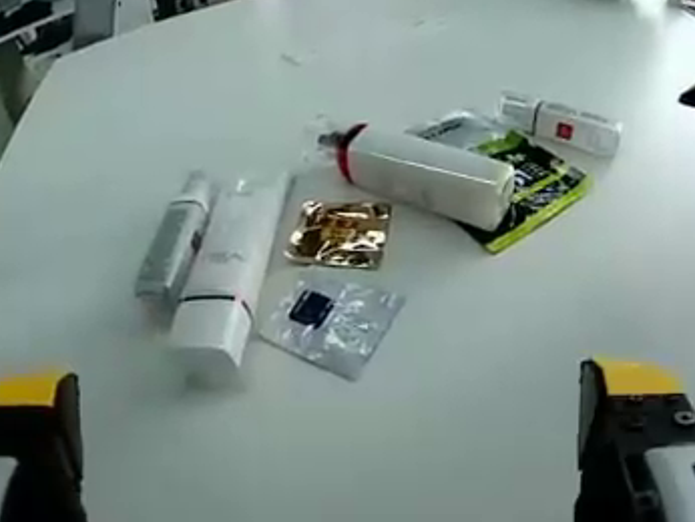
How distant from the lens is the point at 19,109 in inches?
76.48

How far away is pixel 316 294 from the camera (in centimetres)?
25.7

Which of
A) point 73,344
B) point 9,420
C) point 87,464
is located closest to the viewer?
point 9,420

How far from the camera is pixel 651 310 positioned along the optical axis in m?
0.22

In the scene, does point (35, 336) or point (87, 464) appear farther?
point (35, 336)

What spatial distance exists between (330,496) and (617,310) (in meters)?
0.19

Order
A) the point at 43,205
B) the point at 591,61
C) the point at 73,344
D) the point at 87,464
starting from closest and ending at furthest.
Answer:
the point at 87,464 → the point at 73,344 → the point at 43,205 → the point at 591,61

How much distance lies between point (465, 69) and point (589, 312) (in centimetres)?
36.6

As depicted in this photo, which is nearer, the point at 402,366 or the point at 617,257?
the point at 402,366

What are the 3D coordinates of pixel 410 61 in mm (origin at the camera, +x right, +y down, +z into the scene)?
(85, -255, 501)

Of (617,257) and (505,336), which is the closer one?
(505,336)

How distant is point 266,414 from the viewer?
8.16 inches

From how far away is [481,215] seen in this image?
272 mm

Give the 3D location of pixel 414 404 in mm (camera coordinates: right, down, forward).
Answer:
(34, 74, 205)

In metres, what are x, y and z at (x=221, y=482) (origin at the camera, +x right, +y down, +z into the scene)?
(-0.058, 0.111, 0.181)

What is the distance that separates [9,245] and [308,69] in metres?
0.42

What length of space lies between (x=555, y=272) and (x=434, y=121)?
201 mm

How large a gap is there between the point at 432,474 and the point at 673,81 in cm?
59.5

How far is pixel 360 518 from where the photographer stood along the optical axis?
0.17 meters

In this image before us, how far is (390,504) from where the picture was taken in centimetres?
17.1

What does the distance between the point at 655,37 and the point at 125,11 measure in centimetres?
225.5

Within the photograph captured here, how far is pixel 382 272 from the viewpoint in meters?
0.27

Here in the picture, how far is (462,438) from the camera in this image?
7.45 inches
